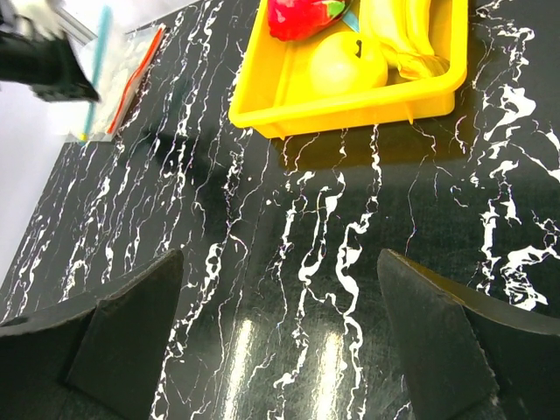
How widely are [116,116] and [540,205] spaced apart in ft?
2.231

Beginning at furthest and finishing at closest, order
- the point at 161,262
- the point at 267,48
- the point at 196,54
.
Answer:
1. the point at 196,54
2. the point at 267,48
3. the point at 161,262

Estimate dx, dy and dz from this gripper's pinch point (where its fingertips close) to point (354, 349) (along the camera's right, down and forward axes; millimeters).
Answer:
(63, 98, 146)

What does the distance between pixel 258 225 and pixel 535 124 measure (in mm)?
281

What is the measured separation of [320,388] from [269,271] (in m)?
0.123

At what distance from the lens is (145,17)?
762 millimetres

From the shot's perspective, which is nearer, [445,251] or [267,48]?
[445,251]

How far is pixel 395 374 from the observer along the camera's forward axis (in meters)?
0.272

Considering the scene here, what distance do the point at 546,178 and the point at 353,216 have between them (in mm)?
159

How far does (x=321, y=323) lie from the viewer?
318 mm

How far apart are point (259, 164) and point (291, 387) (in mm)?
255

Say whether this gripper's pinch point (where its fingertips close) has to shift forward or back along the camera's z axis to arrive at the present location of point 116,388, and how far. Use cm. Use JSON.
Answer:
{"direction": "back", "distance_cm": 5.9}

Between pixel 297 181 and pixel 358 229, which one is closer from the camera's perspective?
pixel 358 229

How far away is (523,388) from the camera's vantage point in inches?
2.42

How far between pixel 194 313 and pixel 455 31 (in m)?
0.384

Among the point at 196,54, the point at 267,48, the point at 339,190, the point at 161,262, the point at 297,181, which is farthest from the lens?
the point at 196,54

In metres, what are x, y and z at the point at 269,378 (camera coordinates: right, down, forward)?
(-0.013, 0.157, 0.324)

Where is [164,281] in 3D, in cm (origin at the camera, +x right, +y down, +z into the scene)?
(-4.4, 2.5, 12.6)

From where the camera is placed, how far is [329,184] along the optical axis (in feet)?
1.211

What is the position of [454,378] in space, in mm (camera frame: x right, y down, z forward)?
(43, 41, 84)

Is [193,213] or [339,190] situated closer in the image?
[339,190]

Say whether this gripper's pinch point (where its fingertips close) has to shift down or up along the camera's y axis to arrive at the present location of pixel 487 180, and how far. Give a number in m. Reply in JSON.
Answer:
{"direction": "up", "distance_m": 0.048}

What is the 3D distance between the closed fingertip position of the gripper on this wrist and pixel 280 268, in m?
0.216

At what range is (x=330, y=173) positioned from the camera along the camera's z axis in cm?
37.4

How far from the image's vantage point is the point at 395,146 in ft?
1.133

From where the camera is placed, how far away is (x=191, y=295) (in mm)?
411

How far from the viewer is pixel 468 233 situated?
28.2 cm
